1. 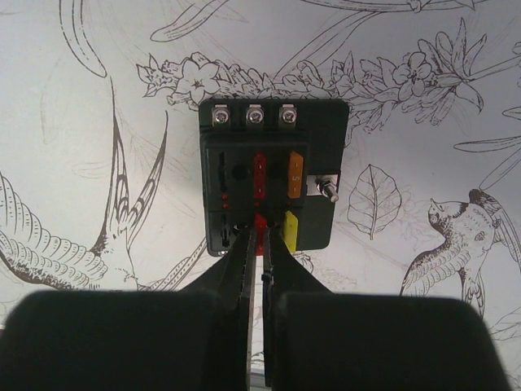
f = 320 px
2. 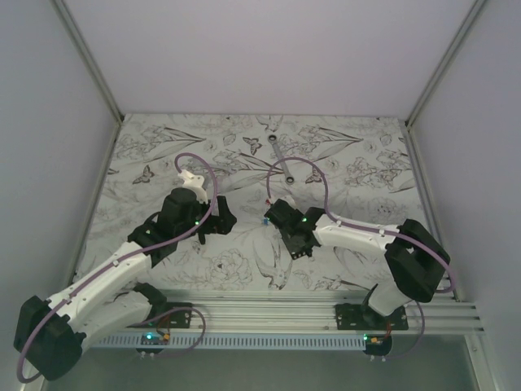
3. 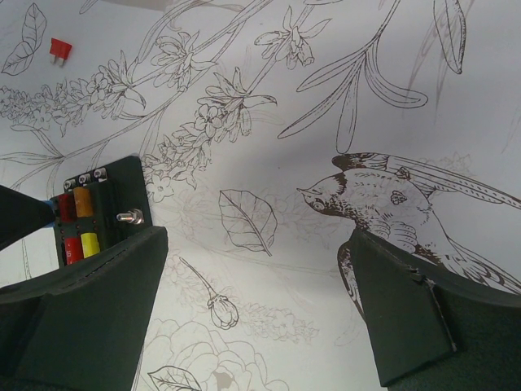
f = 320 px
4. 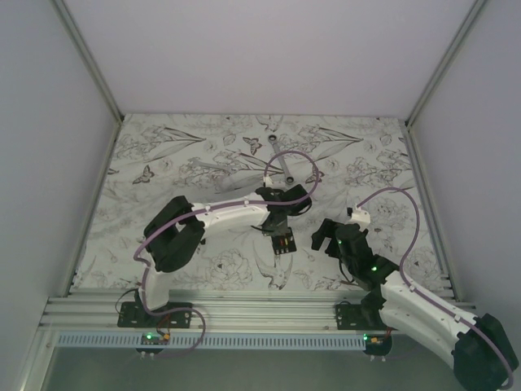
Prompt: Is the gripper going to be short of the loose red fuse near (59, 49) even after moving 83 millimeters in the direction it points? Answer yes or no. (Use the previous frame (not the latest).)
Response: Yes

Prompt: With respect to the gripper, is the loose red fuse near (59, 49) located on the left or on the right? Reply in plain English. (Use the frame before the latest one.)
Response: Relative to my fingers, the loose red fuse near (59, 49) is on my left.

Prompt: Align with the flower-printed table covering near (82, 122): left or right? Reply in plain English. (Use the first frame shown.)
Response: The flower-printed table covering near (82, 122) is positioned to the gripper's left.

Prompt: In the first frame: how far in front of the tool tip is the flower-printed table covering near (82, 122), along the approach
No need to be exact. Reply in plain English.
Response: Counting only the direction the gripper points, the flower-printed table covering near (82, 122) is ahead of the jaw tips by 34 millimeters.

